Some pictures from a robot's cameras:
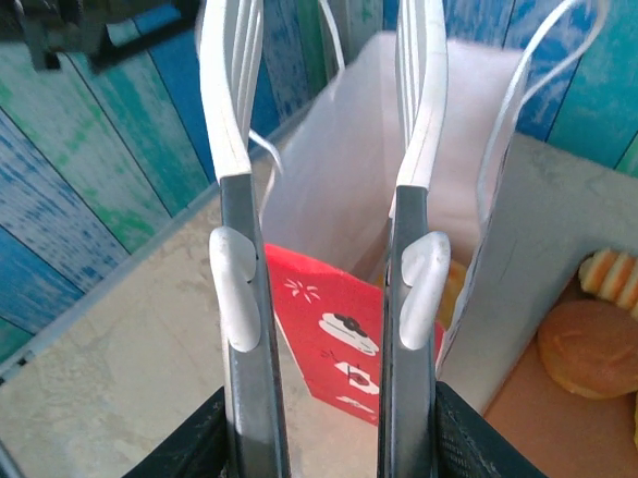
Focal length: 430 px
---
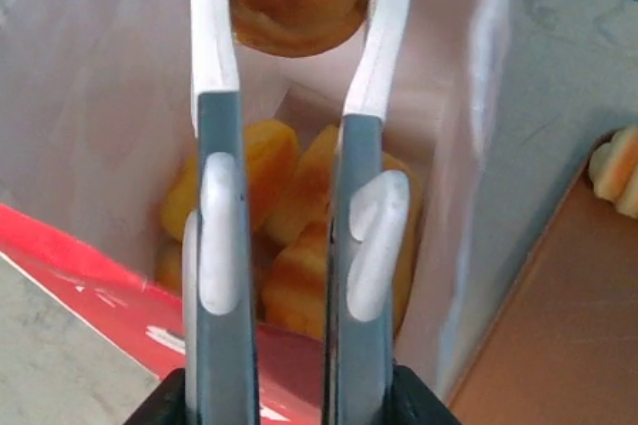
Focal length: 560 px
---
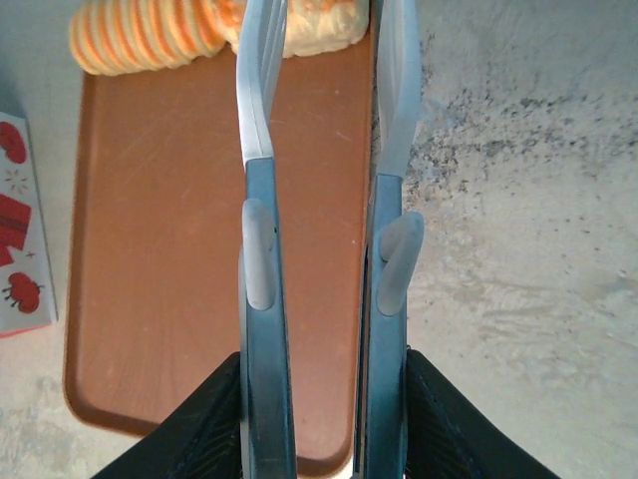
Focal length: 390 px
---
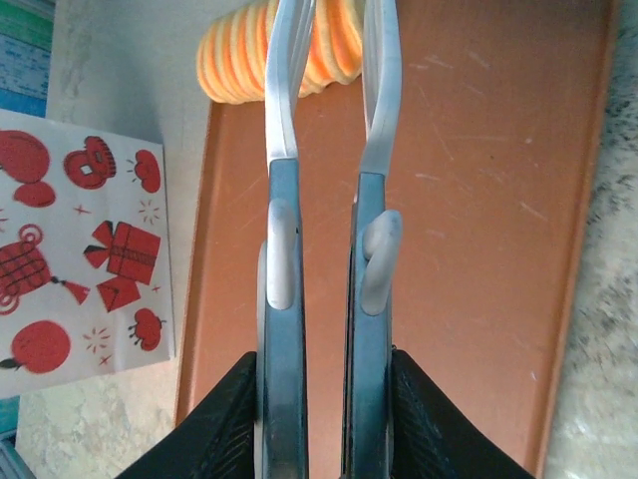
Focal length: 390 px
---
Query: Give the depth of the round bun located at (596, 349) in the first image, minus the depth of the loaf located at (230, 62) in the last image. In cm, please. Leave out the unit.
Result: 11.4
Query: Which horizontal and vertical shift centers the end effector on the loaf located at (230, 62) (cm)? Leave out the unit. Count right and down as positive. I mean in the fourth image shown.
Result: -6.5, -5.6
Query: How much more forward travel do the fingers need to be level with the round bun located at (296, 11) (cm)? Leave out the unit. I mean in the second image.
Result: 5.5
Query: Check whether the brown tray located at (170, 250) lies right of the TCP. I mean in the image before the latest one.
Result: no
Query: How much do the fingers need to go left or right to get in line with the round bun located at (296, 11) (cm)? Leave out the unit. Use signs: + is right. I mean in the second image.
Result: +0.1
